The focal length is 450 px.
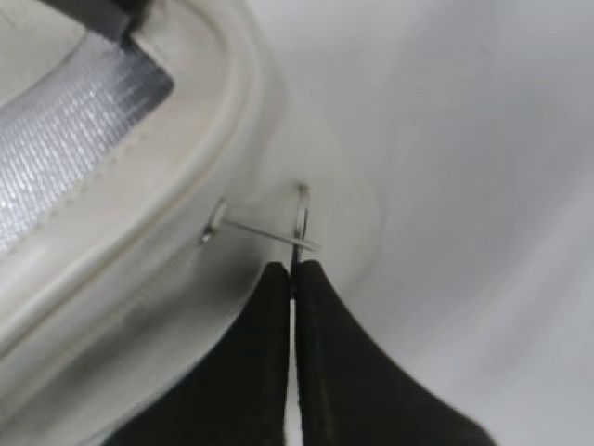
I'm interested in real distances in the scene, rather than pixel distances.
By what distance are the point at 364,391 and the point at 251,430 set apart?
18 mm

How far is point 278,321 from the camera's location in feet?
0.292

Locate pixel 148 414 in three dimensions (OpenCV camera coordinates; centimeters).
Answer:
(-2.0, 2.8, 6.2)

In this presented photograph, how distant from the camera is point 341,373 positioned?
7.2 cm

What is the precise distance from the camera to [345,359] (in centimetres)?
7.6

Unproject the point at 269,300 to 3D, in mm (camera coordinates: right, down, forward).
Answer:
(-6, 20, 96)

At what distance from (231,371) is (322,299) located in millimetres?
29

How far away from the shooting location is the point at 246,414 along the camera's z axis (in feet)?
0.200

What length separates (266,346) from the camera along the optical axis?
3.17 inches

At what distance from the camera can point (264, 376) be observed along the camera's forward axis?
0.234 feet

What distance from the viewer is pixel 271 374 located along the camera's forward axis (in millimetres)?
72

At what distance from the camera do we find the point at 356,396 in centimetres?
6.5

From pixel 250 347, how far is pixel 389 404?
1.07 inches

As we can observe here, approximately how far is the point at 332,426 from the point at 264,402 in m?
0.011

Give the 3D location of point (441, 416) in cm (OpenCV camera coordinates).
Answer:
(1.8, 2.7, 5.9)

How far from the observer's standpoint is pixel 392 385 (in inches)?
2.68
